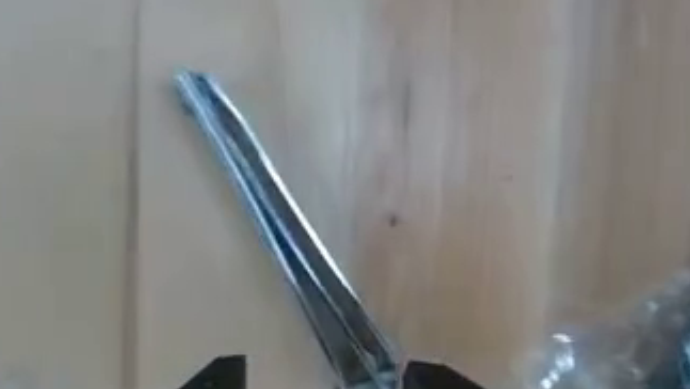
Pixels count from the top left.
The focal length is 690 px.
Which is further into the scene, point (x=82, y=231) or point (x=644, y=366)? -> point (x=644, y=366)
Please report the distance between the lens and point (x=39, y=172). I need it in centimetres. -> 13.2
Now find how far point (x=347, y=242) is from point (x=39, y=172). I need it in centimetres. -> 6.4
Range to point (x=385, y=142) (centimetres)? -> 14.6
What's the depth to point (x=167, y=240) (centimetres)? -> 13.7
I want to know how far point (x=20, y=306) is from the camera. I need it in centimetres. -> 13.2
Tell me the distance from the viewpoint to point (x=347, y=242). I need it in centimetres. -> 14.5
